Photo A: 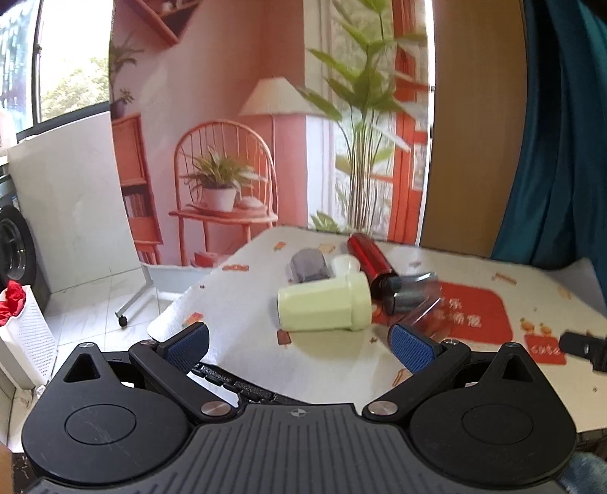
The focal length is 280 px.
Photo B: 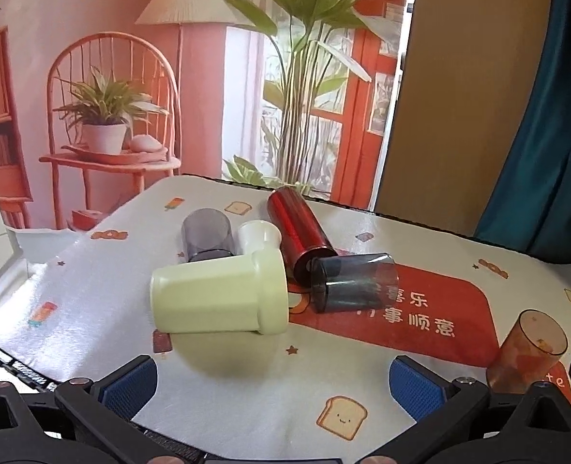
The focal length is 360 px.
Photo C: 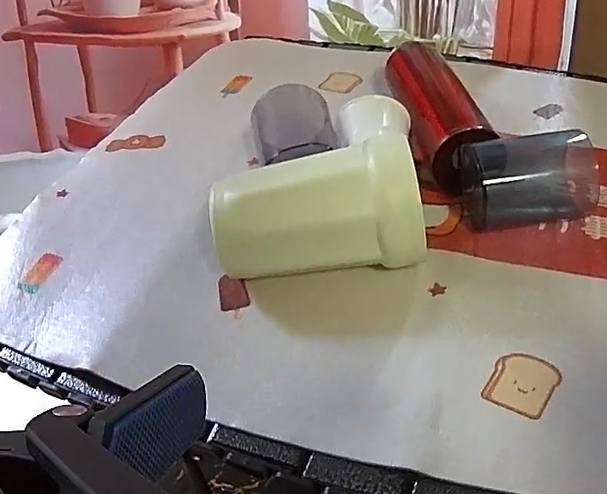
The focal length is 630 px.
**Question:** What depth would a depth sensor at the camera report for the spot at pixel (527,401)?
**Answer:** 0.346m

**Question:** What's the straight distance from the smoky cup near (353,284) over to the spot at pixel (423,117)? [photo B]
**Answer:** 0.499m

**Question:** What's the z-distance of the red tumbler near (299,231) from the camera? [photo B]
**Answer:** 0.477m

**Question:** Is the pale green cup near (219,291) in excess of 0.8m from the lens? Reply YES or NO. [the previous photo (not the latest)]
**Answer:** NO

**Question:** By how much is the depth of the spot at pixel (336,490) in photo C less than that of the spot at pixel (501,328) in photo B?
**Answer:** 0.106m

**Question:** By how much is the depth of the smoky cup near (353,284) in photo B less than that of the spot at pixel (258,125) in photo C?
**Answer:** 0.106m

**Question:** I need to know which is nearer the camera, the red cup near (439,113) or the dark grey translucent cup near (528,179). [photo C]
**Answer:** the dark grey translucent cup

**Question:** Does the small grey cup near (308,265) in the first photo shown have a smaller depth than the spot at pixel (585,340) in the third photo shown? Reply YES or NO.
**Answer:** NO

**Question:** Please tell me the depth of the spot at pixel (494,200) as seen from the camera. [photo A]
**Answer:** 0.616m

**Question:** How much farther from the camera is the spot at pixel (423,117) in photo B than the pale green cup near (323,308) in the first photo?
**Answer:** 0.316m

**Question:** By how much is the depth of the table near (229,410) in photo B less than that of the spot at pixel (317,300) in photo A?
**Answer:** 0.108m

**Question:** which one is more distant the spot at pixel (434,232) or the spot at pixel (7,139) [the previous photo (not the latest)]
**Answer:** the spot at pixel (7,139)

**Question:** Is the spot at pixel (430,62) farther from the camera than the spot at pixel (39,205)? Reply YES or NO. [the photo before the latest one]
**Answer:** NO

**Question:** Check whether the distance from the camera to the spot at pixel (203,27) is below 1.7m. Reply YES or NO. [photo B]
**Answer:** YES

